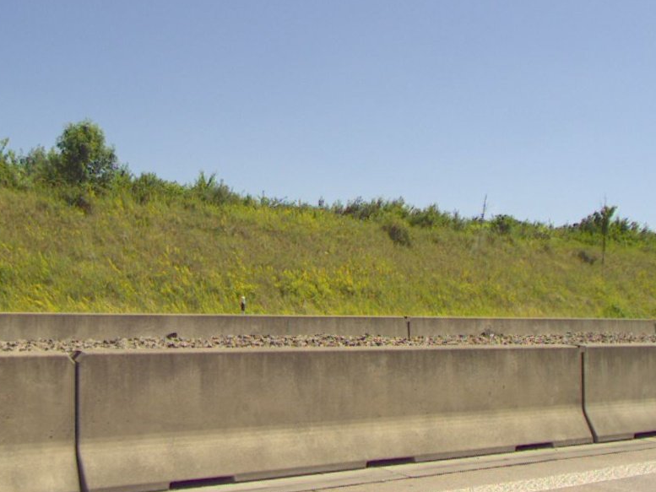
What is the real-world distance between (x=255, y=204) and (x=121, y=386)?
122 feet

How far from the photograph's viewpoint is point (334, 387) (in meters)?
7.45

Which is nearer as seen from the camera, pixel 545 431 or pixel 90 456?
pixel 90 456

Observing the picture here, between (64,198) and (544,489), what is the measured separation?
104 feet

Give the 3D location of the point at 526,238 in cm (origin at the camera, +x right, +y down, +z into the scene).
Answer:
(1253, -41, 5726)

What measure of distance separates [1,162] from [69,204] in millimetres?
3875

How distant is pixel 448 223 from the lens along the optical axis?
187ft

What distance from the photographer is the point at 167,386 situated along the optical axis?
6322 mm

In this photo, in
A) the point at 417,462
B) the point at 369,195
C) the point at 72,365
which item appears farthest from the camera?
the point at 369,195

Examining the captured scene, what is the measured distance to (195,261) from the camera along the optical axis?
117 feet

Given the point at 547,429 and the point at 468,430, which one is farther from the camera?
the point at 547,429

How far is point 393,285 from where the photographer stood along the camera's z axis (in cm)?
4187

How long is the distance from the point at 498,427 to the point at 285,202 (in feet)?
128

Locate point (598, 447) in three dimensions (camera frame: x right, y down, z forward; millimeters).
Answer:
(2677, 1975, 8921)

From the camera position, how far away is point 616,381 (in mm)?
10206

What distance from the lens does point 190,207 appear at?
132ft

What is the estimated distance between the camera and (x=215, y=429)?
658 cm

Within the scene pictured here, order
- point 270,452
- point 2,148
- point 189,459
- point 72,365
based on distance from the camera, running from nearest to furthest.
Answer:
point 72,365 → point 189,459 → point 270,452 → point 2,148

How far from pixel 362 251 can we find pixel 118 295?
54.7ft

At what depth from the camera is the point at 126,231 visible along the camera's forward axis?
116 ft

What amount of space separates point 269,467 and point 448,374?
238 centimetres

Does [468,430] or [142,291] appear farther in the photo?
[142,291]

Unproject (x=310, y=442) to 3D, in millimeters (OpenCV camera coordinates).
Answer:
(-166, 1625, 7141)
